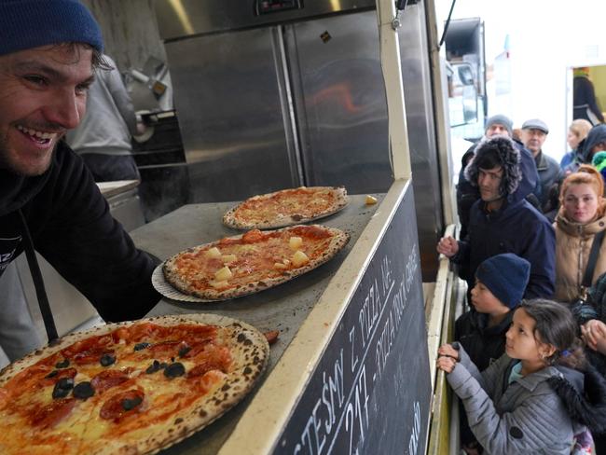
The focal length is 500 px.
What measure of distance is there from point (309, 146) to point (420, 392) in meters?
2.74

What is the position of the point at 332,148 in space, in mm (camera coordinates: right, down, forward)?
(242, -648, 4145)

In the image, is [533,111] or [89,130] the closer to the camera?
[89,130]

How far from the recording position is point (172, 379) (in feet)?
3.23

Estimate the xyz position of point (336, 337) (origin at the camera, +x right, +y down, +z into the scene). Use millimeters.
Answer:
(64, 210, 968)

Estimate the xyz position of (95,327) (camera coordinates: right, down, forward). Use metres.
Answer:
(-0.51, 0.24, 1.23)

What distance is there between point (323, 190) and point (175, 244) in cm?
78

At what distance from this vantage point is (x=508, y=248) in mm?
3004

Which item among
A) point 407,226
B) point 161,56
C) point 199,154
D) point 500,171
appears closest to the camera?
point 407,226

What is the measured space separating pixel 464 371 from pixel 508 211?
45.3 inches

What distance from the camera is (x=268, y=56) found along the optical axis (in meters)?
4.08

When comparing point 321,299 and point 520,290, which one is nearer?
point 321,299

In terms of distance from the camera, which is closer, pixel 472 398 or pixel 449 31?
pixel 472 398

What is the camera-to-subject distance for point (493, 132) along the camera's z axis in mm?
4656

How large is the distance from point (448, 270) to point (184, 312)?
109 inches

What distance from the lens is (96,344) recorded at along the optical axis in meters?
1.15

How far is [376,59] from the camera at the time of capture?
12.7 ft

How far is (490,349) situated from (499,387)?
286mm

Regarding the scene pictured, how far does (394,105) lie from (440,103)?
238cm

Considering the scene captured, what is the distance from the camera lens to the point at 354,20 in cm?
383

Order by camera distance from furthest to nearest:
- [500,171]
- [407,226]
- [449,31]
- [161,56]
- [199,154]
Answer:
[449,31], [161,56], [199,154], [500,171], [407,226]

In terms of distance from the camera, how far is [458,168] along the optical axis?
6.30 m

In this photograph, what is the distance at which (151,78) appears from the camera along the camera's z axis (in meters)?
5.92
